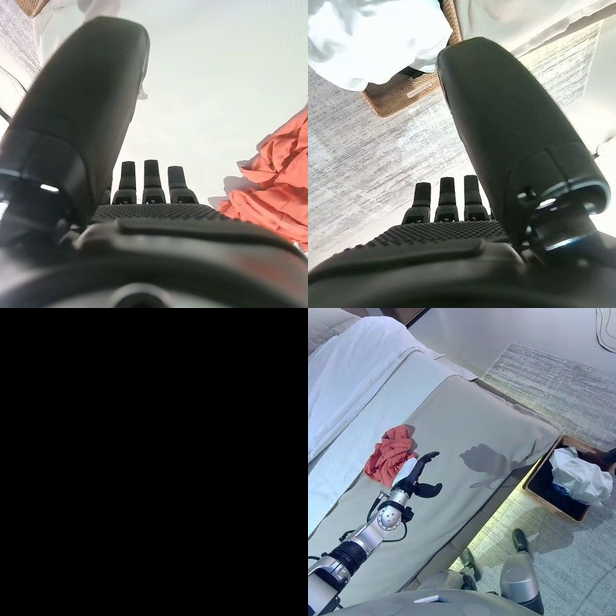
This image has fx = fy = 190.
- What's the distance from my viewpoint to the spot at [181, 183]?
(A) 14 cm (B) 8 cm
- (A)
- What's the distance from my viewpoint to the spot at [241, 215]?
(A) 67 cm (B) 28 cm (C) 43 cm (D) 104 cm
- (C)
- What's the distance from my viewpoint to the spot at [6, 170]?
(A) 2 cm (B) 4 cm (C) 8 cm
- (B)
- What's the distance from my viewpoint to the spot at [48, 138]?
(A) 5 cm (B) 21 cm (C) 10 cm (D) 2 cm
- (A)
